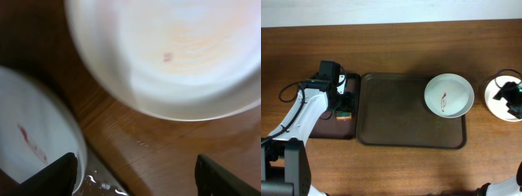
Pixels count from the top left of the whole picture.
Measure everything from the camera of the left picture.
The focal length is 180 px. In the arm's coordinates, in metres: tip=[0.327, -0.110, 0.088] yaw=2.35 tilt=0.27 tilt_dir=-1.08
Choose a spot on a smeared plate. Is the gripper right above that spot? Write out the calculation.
Smeared plate: pixel (17, 136)
Where the gripper would land: (158, 102)
Offset right in the picture ~ -0.190 m
Offset up in the picture ~ -0.068 m
Picture right, in the arm's axes = (cos(yaw), sin(yaw)) = (cos(2.35), sin(2.35)) = (-0.703, 0.711)
Picture up, in the arm's axes = (-sin(yaw), cos(yaw)) = (-0.711, -0.703)
Move = offset right * picture right + offset up * picture up = -0.190 * (-0.703, 0.711) + (-0.068) * (-0.711, -0.703) = (0.182, -0.087) m
Target = tip + move = (0.327, -0.110) + (0.182, -0.087) = (0.509, -0.197) m
Length of the move = sqrt(0.182**2 + (-0.087)**2) = 0.202 m
Lined up (within 0.02 m)? 0.202 >= 0.02, so no
